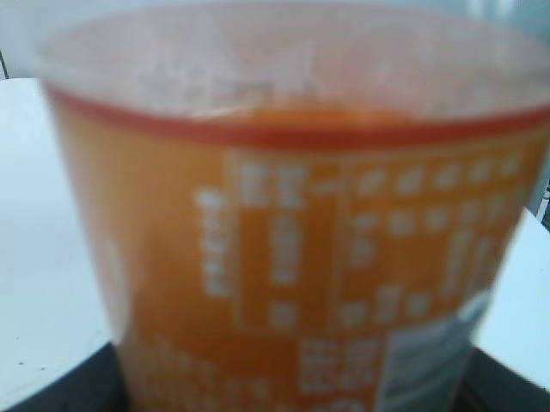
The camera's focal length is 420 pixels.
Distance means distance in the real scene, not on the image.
### What distance separates point x=42, y=165 from point x=60, y=257? Reply in plain English.
Straight line: 88mm.

### What is the true 3D distance from point x=58, y=284 to point x=39, y=335? Reply in plain English.
About 28mm apart.

### Based on this photo, what's the distance between point x=15, y=257 and point x=533, y=352? Reply in plain English.
Straight line: 243mm.

### Between point x=60, y=257 and point x=42, y=165, how much farther out is the latter? Reply in plain English.
Looks like 60mm.

### Say whether point x=58, y=284 is located less than 500mm from the camera that shot this. True or false?
True

### What's the camera depth reading for point x=15, y=257? Reply in plain English.
Roughly 206mm.

